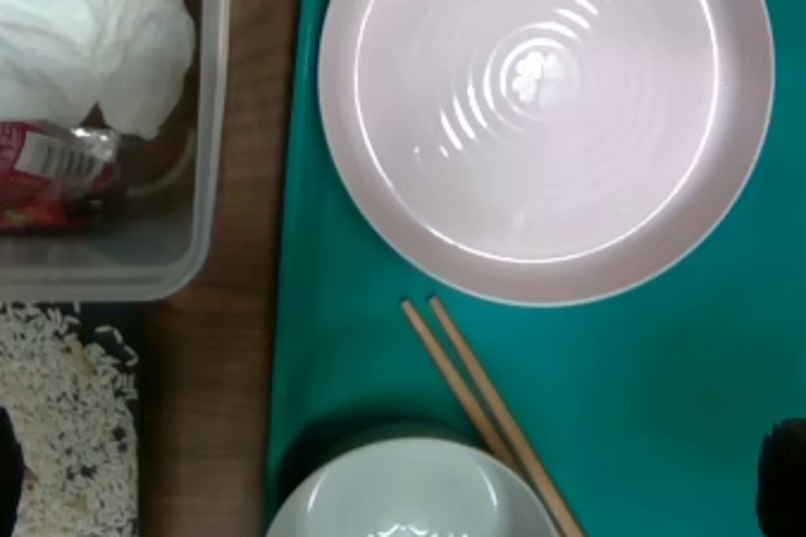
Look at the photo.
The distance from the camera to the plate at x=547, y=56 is 328 millimetres.
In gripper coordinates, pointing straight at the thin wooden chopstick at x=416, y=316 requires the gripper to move down.
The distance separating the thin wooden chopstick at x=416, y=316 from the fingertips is 242 millimetres.
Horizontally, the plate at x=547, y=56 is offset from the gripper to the right.
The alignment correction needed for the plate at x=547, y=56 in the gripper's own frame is 65 millimetres right and 27 millimetres down.
